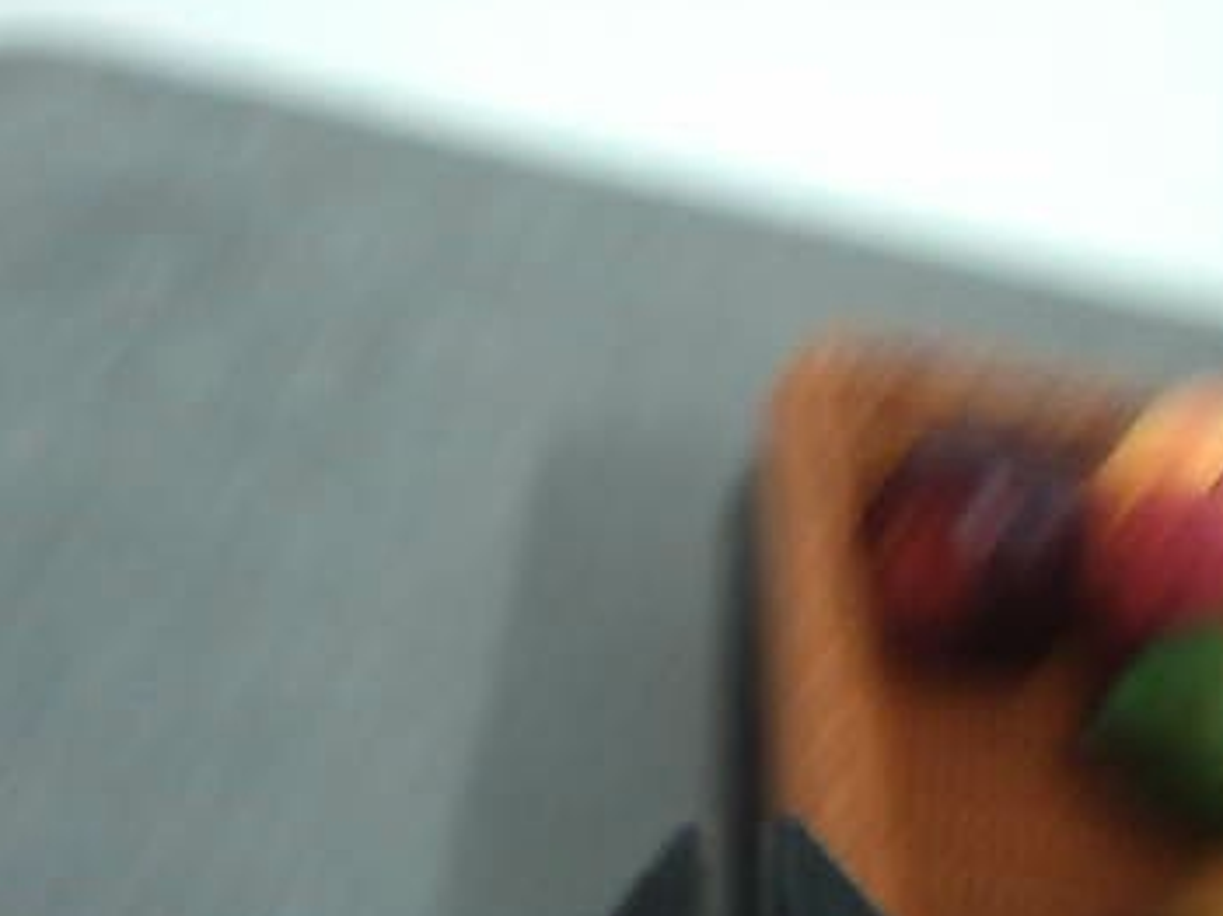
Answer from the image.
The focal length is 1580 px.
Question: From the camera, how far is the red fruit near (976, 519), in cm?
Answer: 40.4 cm

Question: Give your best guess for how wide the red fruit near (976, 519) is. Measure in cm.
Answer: 5.4 cm

